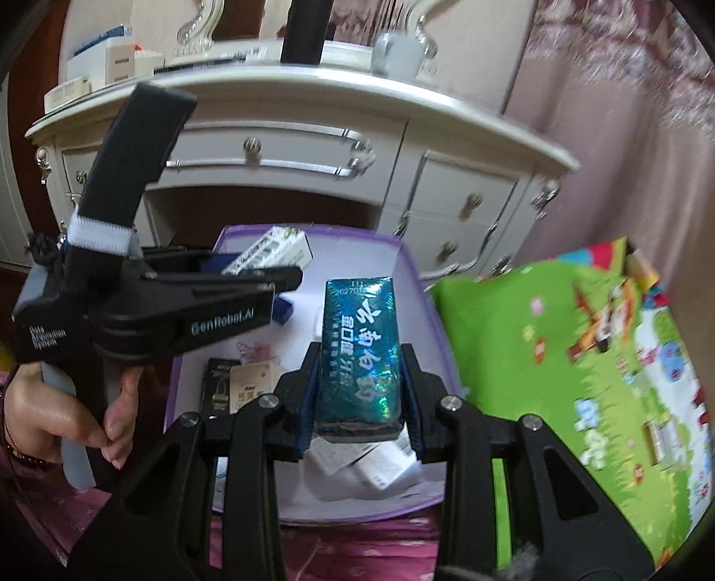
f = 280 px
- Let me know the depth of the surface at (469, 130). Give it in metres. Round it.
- 0.33 metres.
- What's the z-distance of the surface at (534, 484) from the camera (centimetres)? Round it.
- Roughly 4 centimetres.
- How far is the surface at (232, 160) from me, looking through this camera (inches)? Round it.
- Estimated at 15 inches.
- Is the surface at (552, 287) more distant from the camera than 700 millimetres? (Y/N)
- N
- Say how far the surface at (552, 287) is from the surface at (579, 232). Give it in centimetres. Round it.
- About 45 centimetres apart.
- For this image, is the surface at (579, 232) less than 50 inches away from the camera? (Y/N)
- Y
